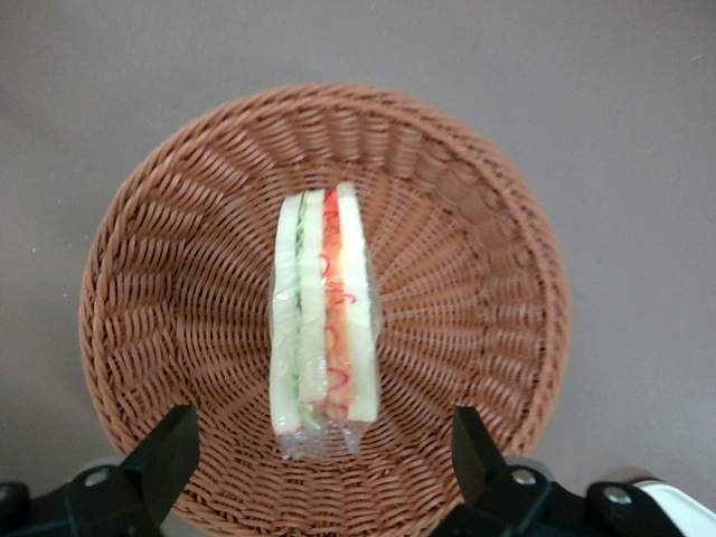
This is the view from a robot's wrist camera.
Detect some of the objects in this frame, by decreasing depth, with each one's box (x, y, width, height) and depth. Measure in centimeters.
1. brown wicker basket: [79, 85, 490, 451]; 30.0 cm
2. wrapped sandwich: [270, 182, 110, 276]; 19.2 cm

